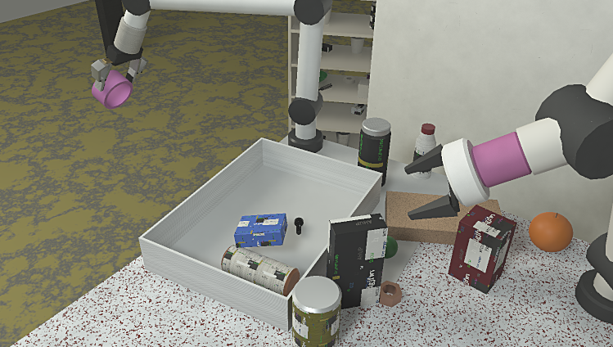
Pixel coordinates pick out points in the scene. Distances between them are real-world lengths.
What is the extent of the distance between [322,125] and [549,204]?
164.2 cm

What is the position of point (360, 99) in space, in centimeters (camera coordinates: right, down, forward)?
(28.6, -39.2, 279.6)

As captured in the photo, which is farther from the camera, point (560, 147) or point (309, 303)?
point (309, 303)

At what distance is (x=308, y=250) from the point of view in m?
1.020

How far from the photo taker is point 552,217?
1.002 metres

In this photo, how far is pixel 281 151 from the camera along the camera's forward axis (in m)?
1.215

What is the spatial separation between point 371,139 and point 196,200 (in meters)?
0.382

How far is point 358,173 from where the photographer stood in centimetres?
113.9

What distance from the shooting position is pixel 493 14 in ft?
4.217

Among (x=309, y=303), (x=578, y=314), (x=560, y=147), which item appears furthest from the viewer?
(x=578, y=314)

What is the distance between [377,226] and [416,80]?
2.561 feet

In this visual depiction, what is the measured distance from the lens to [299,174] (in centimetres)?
122.2

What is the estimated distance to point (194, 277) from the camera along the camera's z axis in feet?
2.997

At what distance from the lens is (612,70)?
59.7 centimetres

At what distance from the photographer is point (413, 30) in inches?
56.28

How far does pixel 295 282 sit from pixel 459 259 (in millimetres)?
296

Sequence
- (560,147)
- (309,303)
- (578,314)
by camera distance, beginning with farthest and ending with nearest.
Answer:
(578,314)
(309,303)
(560,147)

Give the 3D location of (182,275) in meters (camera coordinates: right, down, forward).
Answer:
(-0.216, 0.177, 0.928)

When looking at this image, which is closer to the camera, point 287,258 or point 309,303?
point 309,303

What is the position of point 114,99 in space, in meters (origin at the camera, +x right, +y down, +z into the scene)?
(-0.521, -0.201, 1.451)

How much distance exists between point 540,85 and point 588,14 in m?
0.197

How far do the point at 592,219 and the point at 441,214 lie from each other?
36.60 inches
